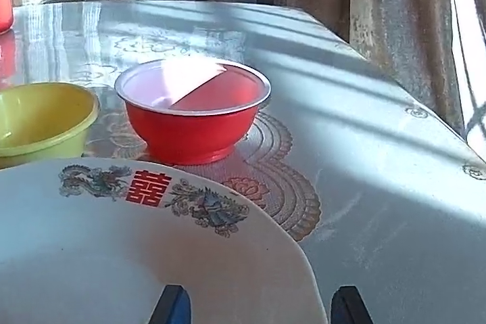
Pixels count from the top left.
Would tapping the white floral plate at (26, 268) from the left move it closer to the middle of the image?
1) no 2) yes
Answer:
2)
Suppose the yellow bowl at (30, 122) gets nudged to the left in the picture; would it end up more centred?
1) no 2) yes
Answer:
1)
